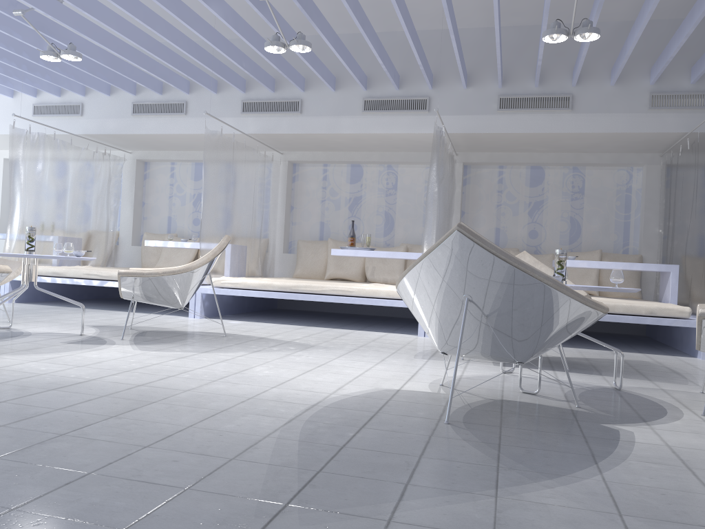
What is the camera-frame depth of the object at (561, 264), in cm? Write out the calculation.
Edge pixels: (560, 249), (559, 281)
Physical span across the view ≈ 17.1 cm
Span in pixels = √((560 − 559)² + (281 − 249)²) = 32 px
Focal length ≈ 610 px
Distance from the camera = focal length × physical span / span in pixels = 610 × 17.1 / 32 = 326.0 cm
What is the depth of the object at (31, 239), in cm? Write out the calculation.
Edge pixels: (31, 226), (30, 253)
Physical span across the view ≈ 18.8 cm
Span in pixels = √((31 − 30)² + (253 − 226)²) = 27 px
Distance from the camera = focal length × physical span / span in pixels = 610 × 18.8 / 27 = 424.7 cm
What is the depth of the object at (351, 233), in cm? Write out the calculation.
Edge pixels: (352, 220), (351, 247)
Physical span across the view ≈ 28.8 cm
Span in pixels = √((352 − 351)² + (247 − 220)²) = 27 px
Distance from the camera = focal length × physical span / span in pixels = 610 × 28.8 / 27 = 650.7 cm
